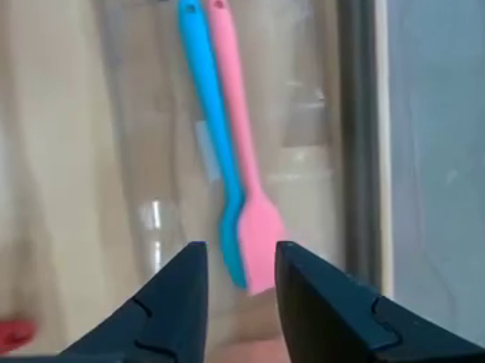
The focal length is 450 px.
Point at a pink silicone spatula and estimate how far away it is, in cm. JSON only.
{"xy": [241, 151], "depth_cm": 31.5}
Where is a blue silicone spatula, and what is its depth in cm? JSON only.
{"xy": [215, 130], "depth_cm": 31.1}
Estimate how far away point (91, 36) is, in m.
0.293
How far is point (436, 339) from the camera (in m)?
0.062
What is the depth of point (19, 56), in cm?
28.4
